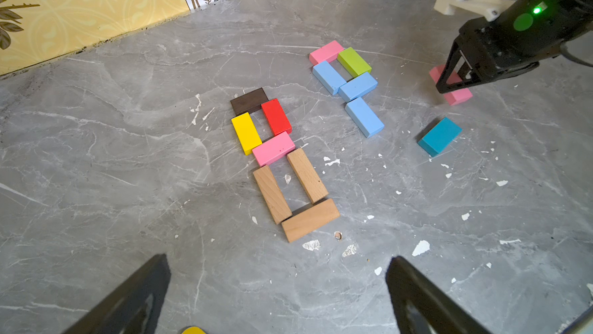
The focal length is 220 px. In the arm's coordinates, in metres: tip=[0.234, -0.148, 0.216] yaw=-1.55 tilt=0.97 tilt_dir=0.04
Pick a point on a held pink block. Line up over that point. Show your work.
Held pink block: pixel (458, 96)
Going straight down, the gripper lands at: (278, 269)
Offset right in the image ≈ 0.274 m
Offset up in the image ≈ 0.212 m
Image right, in the arm's axes = (cos(yaw), sin(yaw)) = (cos(-1.55), sin(-1.55)) = (0.021, -1.000)
Image up, in the arm's axes = (-sin(yaw), cos(yaw)) = (1.000, 0.021)
Move = offset right · image right + offset up · image up = 0.274 · (0.021, -1.000) + 0.212 · (1.000, 0.021) = (0.218, -0.270) m
Target = tip + move = (0.234, -0.148) + (0.218, -0.270) = (0.452, -0.418) m
Distance to move = √(0.218² + (-0.270)²) = 0.347 m
Lined up to begin with (within 0.02 m)? 0.347 ≥ 0.02, so no
